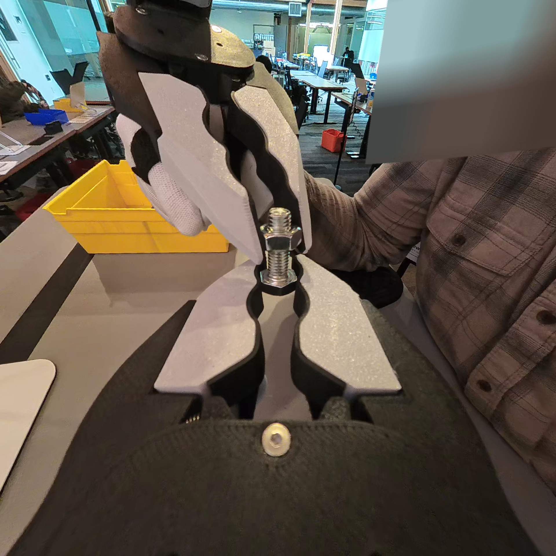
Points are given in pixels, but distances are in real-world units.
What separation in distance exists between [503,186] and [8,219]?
3697mm

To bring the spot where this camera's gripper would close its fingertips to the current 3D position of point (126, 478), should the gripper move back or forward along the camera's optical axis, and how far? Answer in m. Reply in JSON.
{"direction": "back", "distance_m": 0.099}

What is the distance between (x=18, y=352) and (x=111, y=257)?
195 mm

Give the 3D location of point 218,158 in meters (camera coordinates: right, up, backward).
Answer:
(-0.025, 0.049, -0.096)

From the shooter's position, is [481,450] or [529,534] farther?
[529,534]

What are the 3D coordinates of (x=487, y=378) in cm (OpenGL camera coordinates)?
(22.2, -10.7, -24.6)

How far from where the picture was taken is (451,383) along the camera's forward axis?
0.30 metres

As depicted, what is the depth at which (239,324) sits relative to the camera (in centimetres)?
8.2

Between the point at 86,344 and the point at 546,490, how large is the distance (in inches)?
21.57

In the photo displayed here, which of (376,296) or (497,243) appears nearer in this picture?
(497,243)

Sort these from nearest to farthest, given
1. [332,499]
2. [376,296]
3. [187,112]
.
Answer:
1. [332,499]
2. [187,112]
3. [376,296]

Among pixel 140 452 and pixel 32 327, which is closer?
pixel 140 452

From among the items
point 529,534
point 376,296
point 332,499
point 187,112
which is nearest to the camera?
point 332,499

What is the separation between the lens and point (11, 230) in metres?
2.29

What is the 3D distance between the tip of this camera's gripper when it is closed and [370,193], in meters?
0.25

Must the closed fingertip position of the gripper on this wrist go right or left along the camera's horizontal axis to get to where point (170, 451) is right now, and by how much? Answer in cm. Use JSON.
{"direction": "left", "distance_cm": 2.2}

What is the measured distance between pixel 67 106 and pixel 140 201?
11.537 ft

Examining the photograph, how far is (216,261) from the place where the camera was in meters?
0.45

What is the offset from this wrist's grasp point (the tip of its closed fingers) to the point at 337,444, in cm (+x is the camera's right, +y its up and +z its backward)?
(1.2, -4.5, 9.4)

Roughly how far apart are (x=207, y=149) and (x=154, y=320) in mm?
318

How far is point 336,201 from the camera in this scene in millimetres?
317

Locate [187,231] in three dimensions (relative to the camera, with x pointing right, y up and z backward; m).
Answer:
(-0.050, 0.025, -0.129)

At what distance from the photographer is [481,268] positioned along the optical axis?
0.794ft

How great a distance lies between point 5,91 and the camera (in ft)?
7.58

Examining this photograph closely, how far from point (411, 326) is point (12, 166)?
2581 millimetres

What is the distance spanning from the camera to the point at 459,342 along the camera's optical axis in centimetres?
28.3

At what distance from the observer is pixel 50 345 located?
0.32 metres
